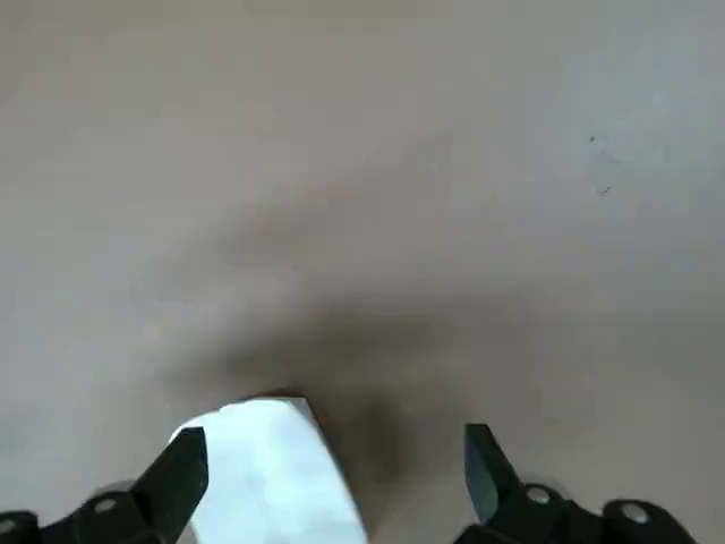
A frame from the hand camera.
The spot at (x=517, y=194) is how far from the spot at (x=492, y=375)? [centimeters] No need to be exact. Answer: Close to 10 cm.
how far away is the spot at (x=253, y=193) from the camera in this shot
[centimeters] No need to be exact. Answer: Somewhere near 29 cm.
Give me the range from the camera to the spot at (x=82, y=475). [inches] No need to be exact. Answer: I'd say 14 in.
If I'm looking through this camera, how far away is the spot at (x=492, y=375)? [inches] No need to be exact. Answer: Somewhere near 10 in.
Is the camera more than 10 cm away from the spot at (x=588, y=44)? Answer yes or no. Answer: Yes.
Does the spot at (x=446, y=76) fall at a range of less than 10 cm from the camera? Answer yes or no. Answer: No.
